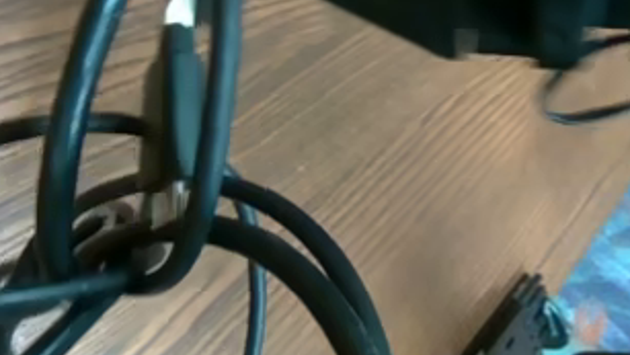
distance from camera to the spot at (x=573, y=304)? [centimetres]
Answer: About 117.5 centimetres from the camera.
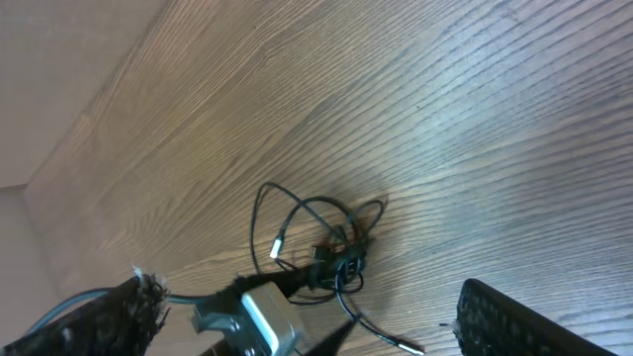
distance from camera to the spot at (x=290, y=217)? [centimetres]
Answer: About 42.6 centimetres from the camera.
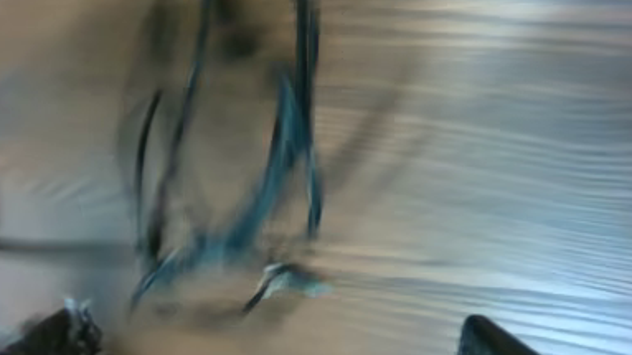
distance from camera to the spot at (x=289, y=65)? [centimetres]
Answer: About 29.1 centimetres from the camera.
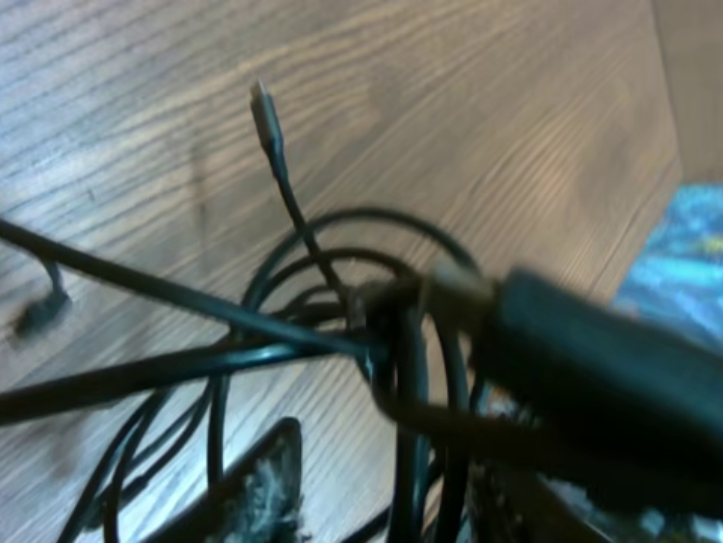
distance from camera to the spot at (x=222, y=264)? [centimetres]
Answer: About 28.3 centimetres from the camera.
